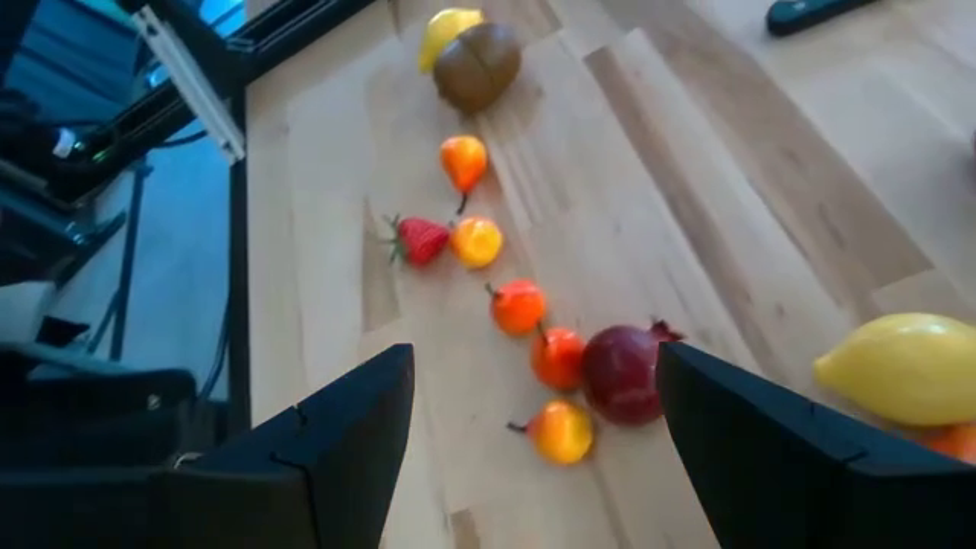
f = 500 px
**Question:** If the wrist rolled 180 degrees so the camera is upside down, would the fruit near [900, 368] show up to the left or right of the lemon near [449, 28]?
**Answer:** left

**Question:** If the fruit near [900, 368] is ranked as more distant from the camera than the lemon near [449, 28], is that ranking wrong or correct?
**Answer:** wrong

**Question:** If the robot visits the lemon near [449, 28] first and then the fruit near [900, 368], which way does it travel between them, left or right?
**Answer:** right

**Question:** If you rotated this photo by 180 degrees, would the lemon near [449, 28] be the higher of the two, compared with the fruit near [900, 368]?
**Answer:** no

